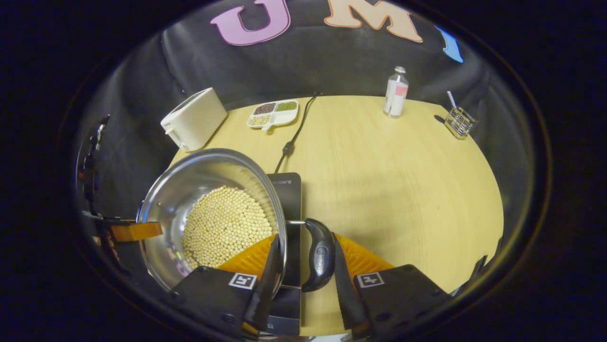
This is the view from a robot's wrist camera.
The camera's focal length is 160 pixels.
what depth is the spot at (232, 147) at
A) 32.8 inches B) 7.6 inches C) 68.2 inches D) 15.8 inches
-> D) 15.8 inches
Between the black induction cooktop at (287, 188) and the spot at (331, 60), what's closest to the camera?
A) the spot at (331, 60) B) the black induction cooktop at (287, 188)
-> B) the black induction cooktop at (287, 188)
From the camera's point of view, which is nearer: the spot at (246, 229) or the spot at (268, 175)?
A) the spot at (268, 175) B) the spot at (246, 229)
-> B) the spot at (246, 229)
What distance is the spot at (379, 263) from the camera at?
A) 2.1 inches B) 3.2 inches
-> B) 3.2 inches
